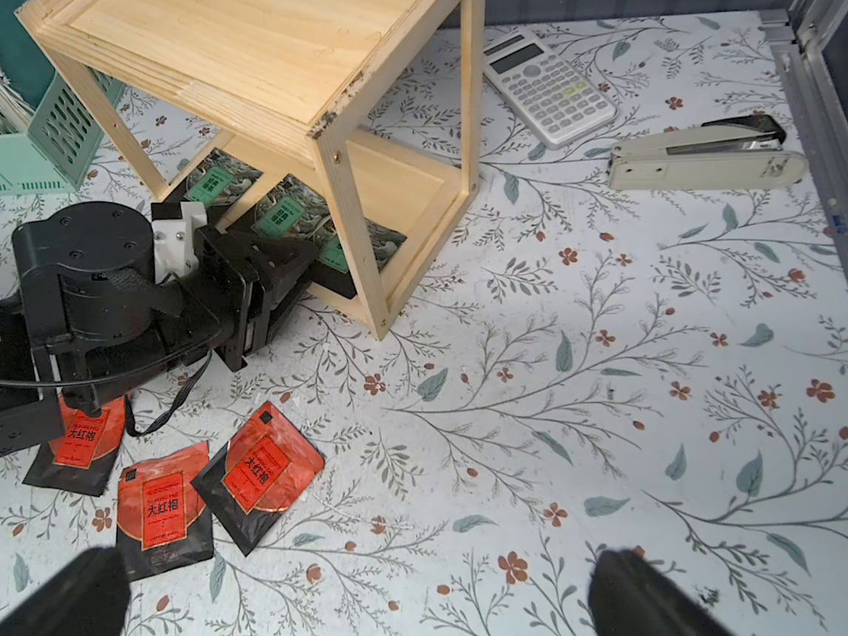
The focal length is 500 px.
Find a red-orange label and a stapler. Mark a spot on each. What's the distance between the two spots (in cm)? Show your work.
Red-orange label: at (263, 464), depth: about 41.0 cm
Stapler: at (728, 153), depth: about 44.9 cm
Gap in the image plane: about 48.2 cm
Depth gap = 44.9 - 41.0 = 3.9 cm
Distance = sqrt(gap in the image plane^2 + depth gap^2) = sqrt(48.2^2 + 3.9^2) = 48.4 cm
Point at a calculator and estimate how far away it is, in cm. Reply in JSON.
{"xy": [555, 100], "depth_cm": 53.5}
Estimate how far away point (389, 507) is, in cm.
38.2
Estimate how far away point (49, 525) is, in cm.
42.3
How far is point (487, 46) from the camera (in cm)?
59.8
